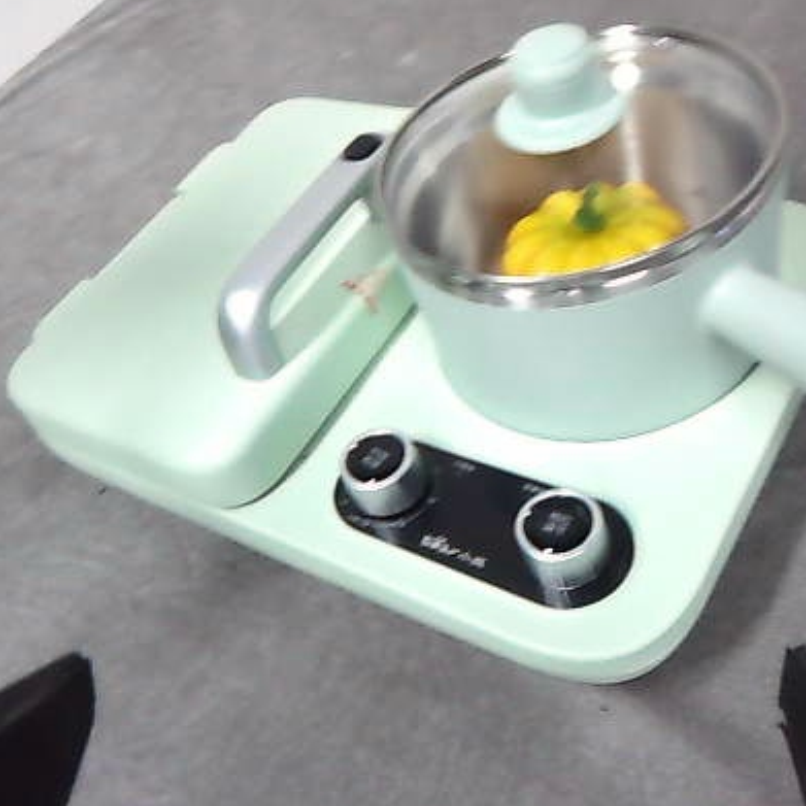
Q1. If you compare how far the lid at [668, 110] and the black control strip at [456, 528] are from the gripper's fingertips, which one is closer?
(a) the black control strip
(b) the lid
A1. (a) the black control strip

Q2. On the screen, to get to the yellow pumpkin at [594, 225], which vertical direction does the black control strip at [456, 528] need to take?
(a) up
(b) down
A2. (a) up

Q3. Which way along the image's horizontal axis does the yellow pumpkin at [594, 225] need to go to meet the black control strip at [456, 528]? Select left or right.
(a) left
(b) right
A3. (a) left

